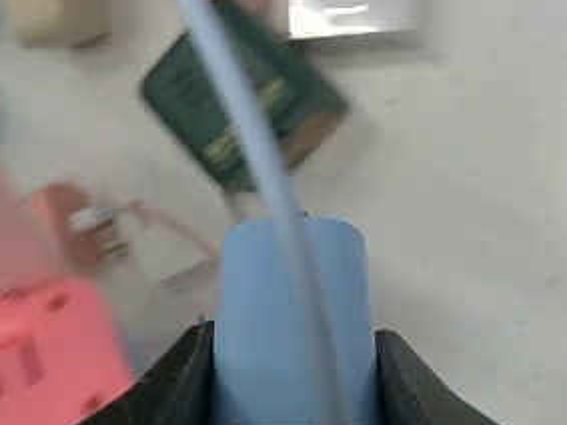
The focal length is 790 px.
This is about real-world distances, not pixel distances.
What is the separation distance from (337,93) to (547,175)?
0.092m

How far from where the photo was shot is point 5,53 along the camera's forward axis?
1.371ft

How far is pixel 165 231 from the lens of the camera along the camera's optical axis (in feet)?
1.184

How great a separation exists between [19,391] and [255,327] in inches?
5.22

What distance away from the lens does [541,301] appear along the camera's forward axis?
1.029 feet

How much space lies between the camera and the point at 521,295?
12.46 inches

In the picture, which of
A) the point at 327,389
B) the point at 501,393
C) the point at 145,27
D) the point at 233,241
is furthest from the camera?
the point at 145,27

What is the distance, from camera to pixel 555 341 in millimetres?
311

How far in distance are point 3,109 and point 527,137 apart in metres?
0.265

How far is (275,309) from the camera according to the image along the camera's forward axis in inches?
5.03

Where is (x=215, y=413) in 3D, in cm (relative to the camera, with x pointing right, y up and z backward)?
(-1.0, -3.1, -11.9)

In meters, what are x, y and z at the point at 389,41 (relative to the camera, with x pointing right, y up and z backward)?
(0.044, 0.070, -0.327)

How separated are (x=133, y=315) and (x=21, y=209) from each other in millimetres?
167

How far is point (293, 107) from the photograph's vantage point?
0.300 m

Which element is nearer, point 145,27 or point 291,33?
point 291,33

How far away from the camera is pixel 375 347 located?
129 mm

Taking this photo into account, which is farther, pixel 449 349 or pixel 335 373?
pixel 449 349

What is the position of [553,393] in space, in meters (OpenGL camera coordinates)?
(0.109, -0.073, -0.310)

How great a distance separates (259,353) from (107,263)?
0.920 feet

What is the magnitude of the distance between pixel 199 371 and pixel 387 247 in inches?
8.94

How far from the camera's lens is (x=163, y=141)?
38.1cm

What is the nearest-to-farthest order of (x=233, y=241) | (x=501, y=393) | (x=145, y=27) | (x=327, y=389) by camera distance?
(x=327, y=389) < (x=233, y=241) < (x=501, y=393) < (x=145, y=27)

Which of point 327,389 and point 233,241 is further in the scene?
point 233,241
